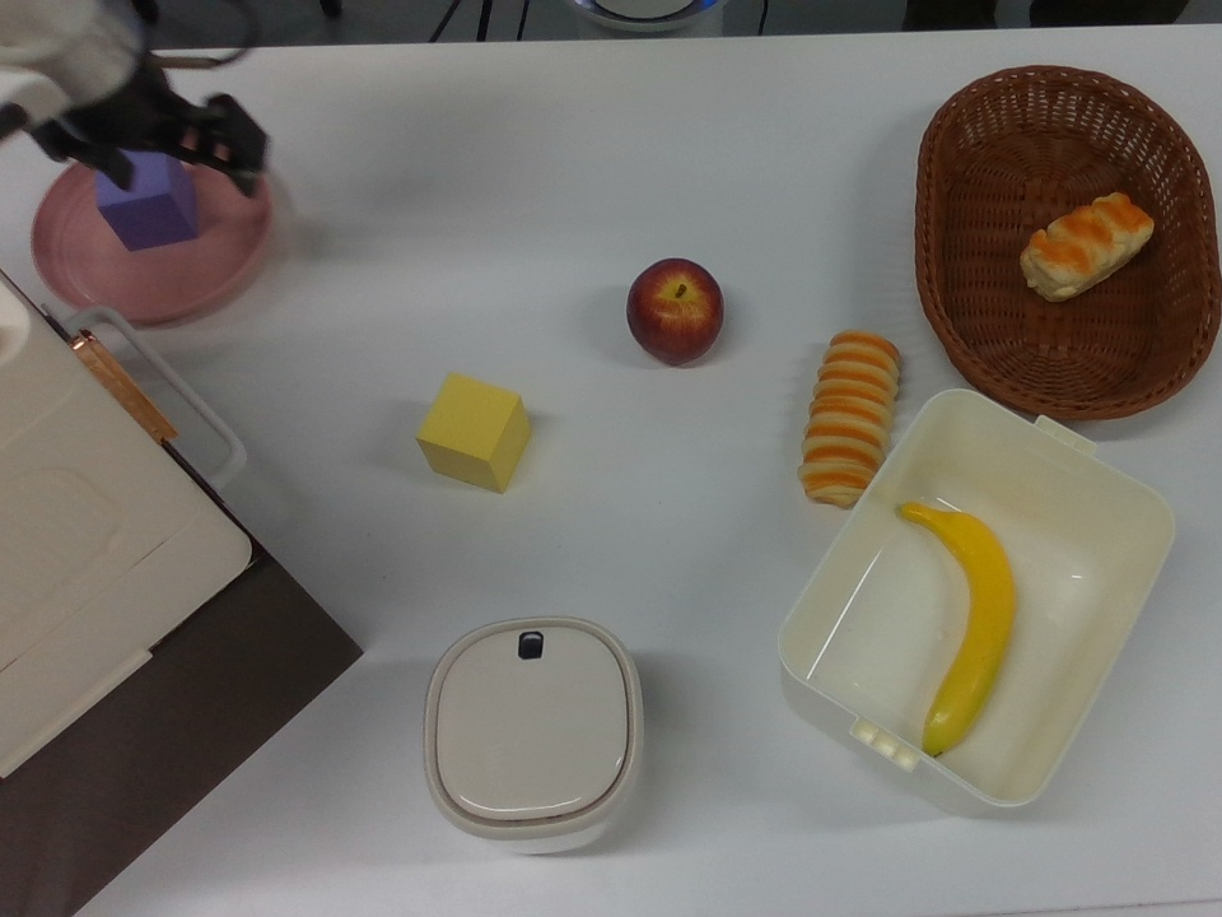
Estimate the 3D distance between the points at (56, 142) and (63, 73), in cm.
15.7
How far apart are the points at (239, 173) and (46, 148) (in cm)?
12.3
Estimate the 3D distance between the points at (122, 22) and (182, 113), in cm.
9.5
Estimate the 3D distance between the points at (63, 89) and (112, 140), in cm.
6.5
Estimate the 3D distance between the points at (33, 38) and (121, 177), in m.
0.23
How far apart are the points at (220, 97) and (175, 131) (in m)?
0.04
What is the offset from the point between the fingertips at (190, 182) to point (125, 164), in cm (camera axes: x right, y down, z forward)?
-4.2, -1.0, -1.2
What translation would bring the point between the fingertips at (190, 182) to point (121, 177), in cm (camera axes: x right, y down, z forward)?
-4.3, 0.0, -1.6
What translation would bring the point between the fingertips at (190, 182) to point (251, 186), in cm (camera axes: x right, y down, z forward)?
5.1, 0.6, -1.3
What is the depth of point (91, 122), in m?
0.70
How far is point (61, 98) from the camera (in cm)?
65.9
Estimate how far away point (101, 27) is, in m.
0.64
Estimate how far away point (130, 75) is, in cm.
69.2
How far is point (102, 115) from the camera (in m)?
0.70
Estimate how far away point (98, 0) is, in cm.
63.7
